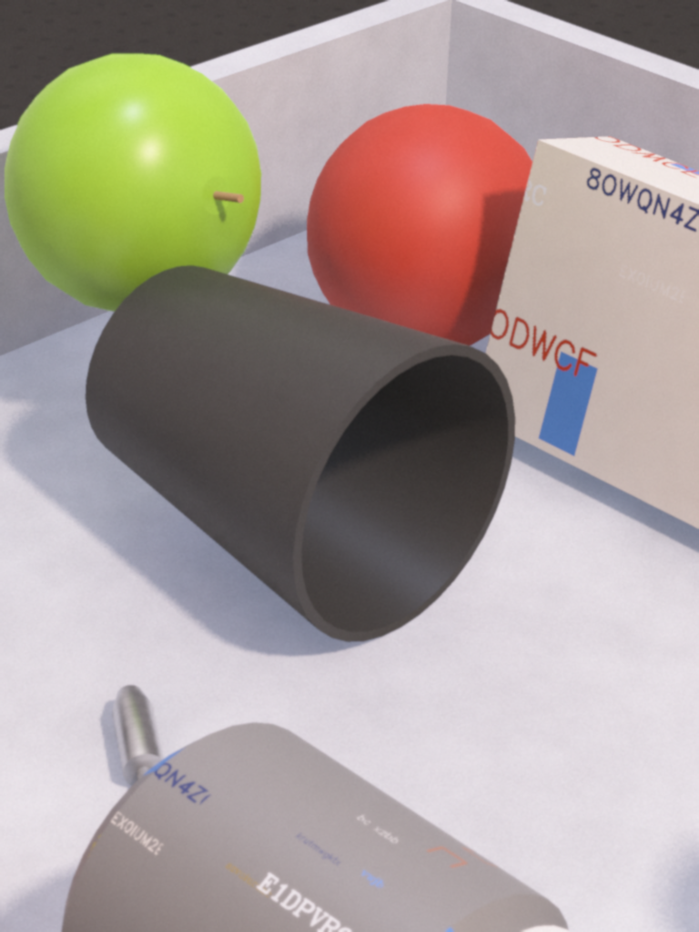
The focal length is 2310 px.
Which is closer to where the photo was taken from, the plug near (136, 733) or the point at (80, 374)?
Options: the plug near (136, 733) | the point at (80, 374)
the plug near (136, 733)
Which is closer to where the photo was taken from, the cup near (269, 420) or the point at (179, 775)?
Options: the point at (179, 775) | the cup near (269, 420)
the point at (179, 775)
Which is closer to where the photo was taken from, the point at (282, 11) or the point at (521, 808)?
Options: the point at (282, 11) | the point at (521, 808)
the point at (521, 808)
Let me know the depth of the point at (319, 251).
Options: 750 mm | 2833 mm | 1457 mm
750 mm
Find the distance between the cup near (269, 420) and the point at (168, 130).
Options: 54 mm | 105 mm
105 mm
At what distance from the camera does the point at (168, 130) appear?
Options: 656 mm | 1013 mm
656 mm
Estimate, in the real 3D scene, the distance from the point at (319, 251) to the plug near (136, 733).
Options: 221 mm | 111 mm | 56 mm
221 mm
